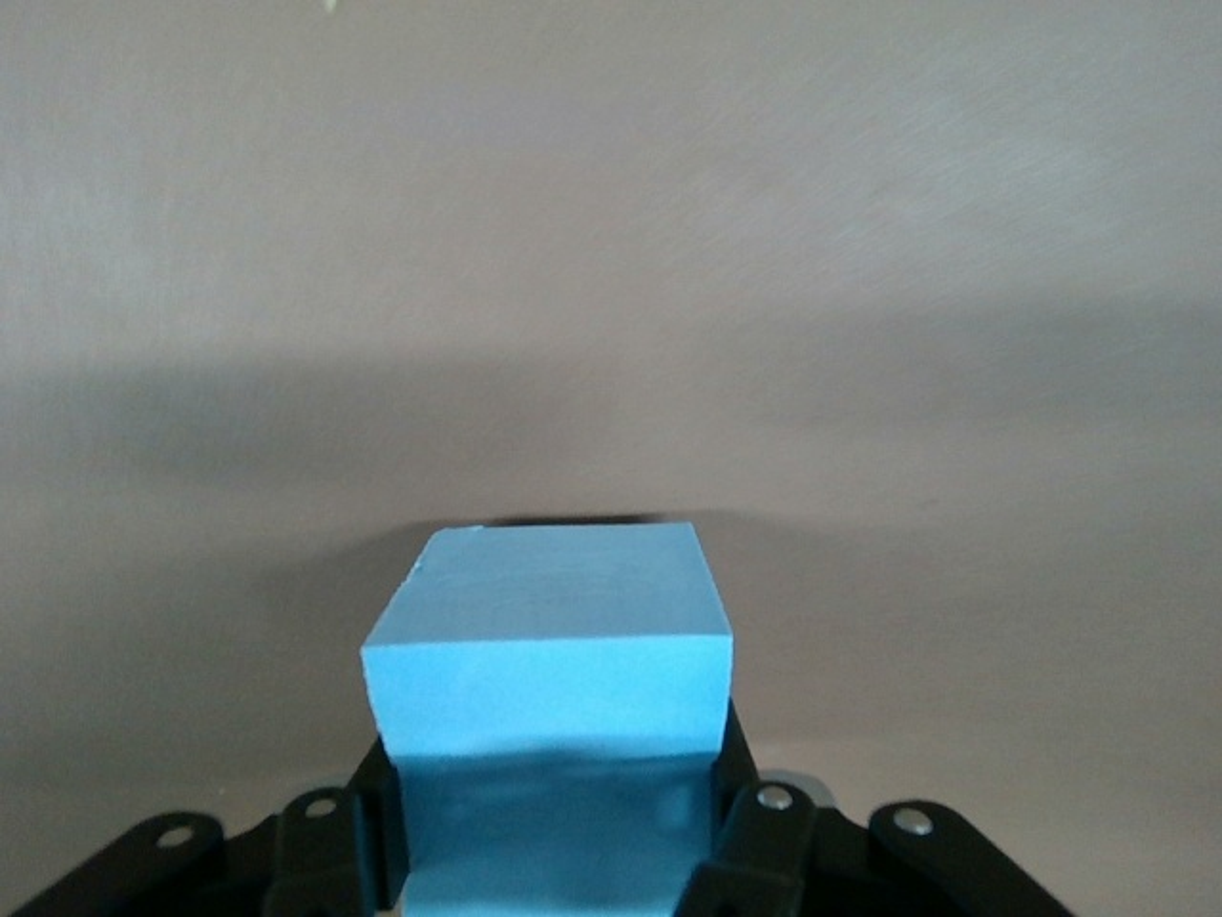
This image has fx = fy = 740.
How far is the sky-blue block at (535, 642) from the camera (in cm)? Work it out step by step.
Actual size ~ 6.2 cm
Edges: (365, 644), (730, 640)
Size in the image = sqrt((730 - 365)**2 + (644 - 640)**2) = 365 px
Depth = focal length * actual size / size in the image = 740 * 6.2 / 365 = 12.6 cm
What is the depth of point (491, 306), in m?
0.18
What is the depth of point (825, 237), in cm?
17.8
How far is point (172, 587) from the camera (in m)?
0.19
